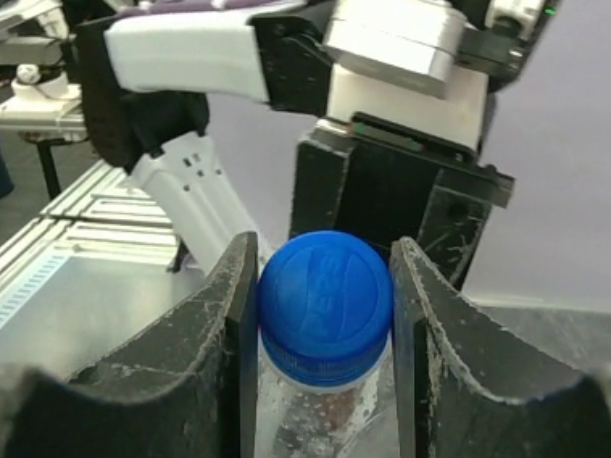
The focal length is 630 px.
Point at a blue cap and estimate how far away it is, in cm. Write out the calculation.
Location: (324, 287)
Edge pixels: (325, 231), (325, 386)
Span in pixels = 386 - 231 = 155 px
Real span ≈ 3.2 cm
Distance from the camera = focal length × real span / span in pixels = 630 × 3.2 / 155 = 13.0 cm
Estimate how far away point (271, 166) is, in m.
0.834
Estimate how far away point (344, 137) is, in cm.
24.0
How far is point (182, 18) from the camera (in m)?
0.422
